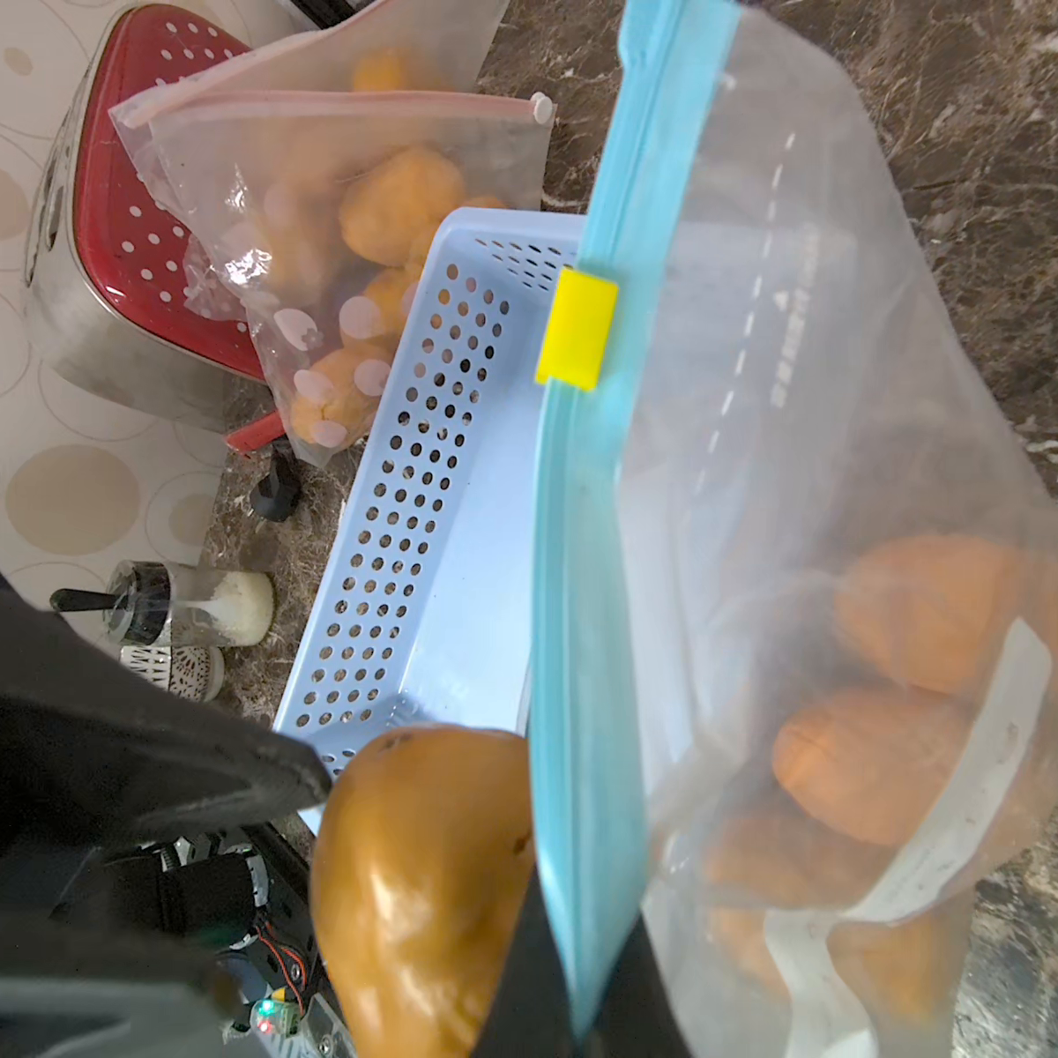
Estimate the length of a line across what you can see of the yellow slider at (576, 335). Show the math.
Real size ≈ 1.5 cm
Edges: (565, 383), (591, 275)
Apparent size = √((591 − 565)² + (383 − 275)²) = 111 px
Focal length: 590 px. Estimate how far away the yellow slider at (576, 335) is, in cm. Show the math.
Distance from the camera = focal length × real size / apparent size = 590 × 1.5 / 111 = 8.0 cm
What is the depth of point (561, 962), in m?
0.065
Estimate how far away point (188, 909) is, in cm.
42.8
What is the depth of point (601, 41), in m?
0.412
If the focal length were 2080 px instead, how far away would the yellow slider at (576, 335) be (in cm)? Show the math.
Distance from the camera = focal length × real size / apparent size = 2080 × 1.5 / 111 = 28.1 cm
